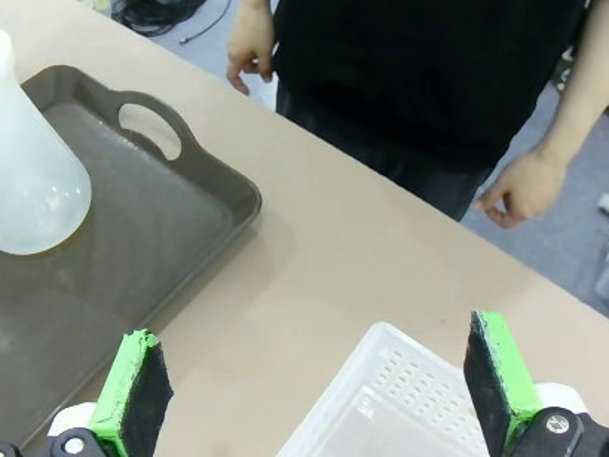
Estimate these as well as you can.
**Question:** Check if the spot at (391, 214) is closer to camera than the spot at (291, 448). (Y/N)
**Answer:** N

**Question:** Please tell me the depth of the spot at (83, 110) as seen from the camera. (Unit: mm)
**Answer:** ~496 mm

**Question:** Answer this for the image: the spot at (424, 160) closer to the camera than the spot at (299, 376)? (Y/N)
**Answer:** N

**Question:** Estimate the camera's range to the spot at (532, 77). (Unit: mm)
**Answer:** ~498 mm

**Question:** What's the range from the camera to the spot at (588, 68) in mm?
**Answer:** ~475 mm

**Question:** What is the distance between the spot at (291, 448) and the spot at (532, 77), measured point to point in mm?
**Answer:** ~422 mm

